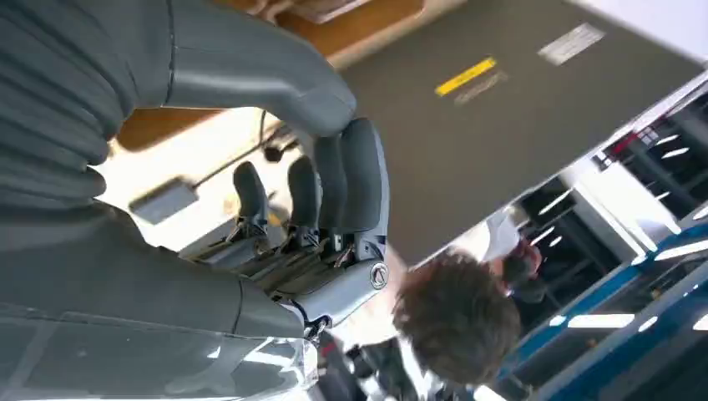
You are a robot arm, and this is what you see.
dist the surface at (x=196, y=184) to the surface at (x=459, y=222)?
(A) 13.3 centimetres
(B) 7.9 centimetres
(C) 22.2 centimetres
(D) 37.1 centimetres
D
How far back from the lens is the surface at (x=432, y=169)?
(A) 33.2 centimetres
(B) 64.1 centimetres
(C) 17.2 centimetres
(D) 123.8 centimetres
A
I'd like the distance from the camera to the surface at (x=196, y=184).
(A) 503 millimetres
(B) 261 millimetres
A
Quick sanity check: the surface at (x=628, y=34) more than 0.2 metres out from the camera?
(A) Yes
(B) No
A
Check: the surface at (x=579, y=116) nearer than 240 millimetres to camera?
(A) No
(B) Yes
A
